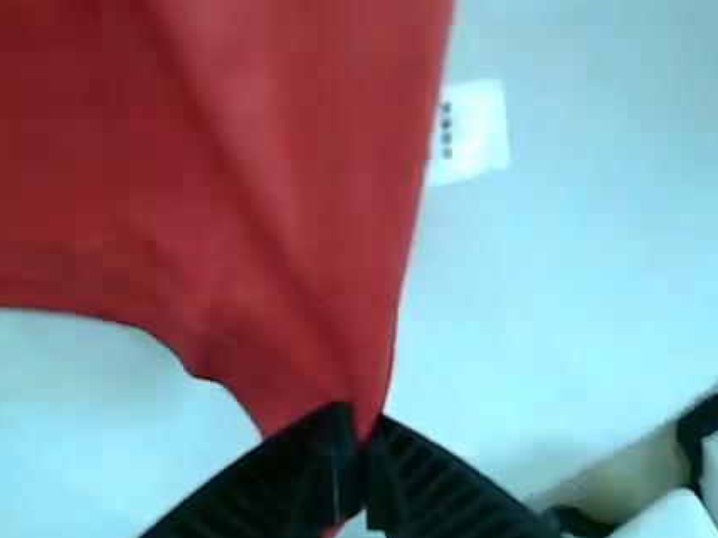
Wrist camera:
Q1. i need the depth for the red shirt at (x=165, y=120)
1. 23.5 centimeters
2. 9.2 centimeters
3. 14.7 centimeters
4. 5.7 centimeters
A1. 3

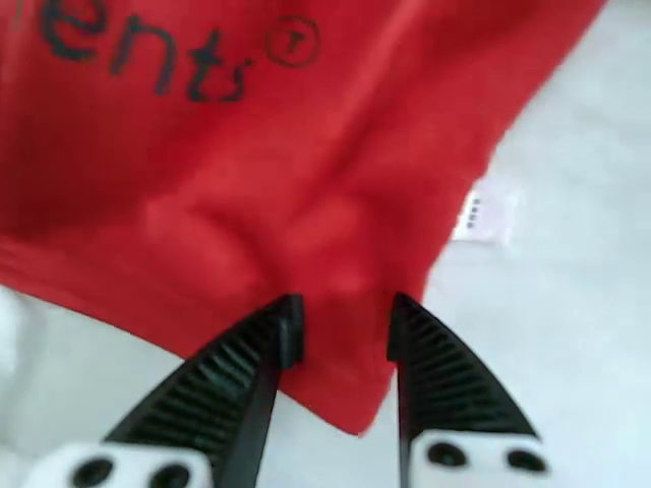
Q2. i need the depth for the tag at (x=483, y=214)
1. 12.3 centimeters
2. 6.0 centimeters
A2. 1

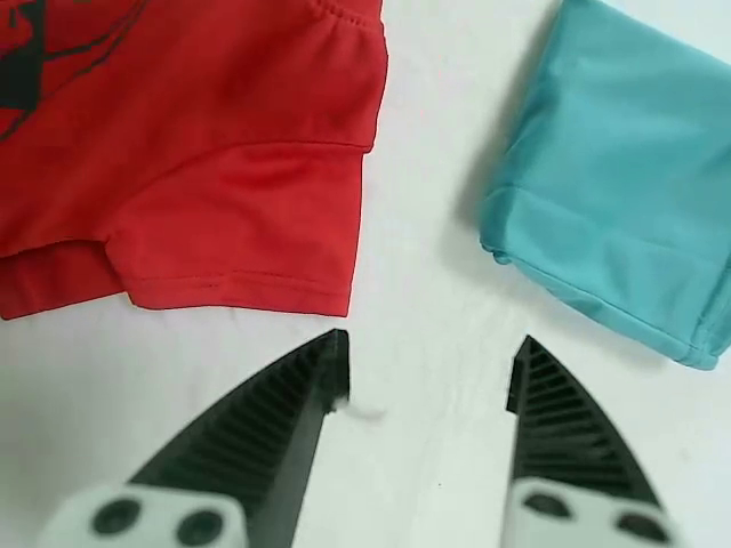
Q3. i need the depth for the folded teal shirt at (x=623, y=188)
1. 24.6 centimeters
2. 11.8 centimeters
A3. 1

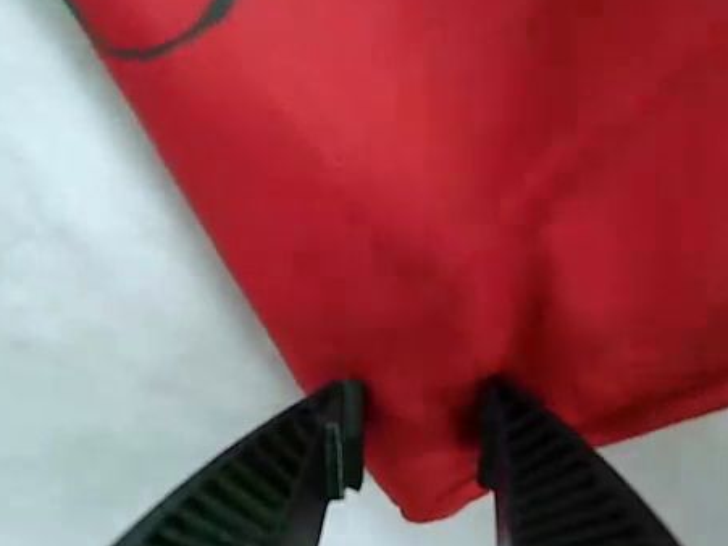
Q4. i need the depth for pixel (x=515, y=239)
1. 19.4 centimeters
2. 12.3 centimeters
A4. 2

